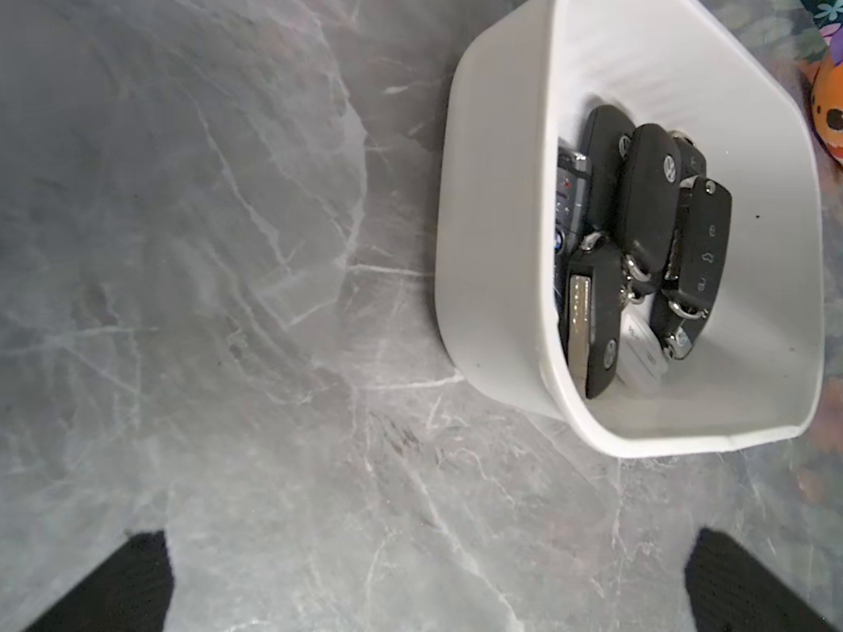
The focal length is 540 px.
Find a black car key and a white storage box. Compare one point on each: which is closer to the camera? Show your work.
Black car key: pixel (607, 133), depth ≈ 26.1 cm
White storage box: pixel (613, 35), depth ≈ 23.1 cm
Compare the depths: 23.1 < 26.1
Answer: white storage box
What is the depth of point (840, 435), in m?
0.516
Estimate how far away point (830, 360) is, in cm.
50.7
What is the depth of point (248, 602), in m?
0.155
